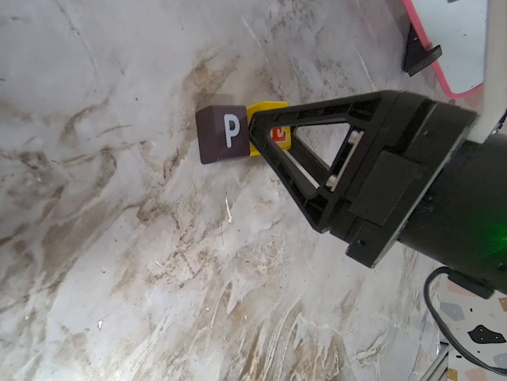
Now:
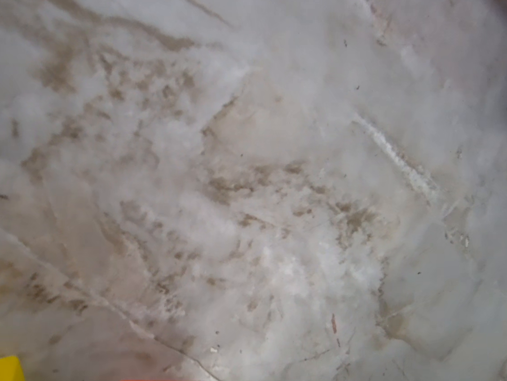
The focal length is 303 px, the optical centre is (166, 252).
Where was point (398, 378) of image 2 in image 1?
hidden
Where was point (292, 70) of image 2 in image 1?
[340, 21]
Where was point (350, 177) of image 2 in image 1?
[355, 75]
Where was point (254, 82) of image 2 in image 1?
[330, 21]
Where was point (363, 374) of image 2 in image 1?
hidden
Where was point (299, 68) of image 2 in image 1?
[341, 20]
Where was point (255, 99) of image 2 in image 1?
[330, 28]
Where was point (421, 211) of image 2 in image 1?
hidden
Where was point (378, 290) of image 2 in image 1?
hidden
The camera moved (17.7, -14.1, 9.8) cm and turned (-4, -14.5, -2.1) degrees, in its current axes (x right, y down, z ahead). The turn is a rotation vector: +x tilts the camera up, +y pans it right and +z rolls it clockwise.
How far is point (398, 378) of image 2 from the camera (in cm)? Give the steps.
Same point in image 1: hidden, so can't triangulate
Estimated depth ≈ 16.0 cm
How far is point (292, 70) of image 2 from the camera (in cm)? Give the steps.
Same point in image 1: (340, 21)
Lens distortion: small, but non-square pixels can throw off triangulation
Estimated depth ≈ 10.9 cm
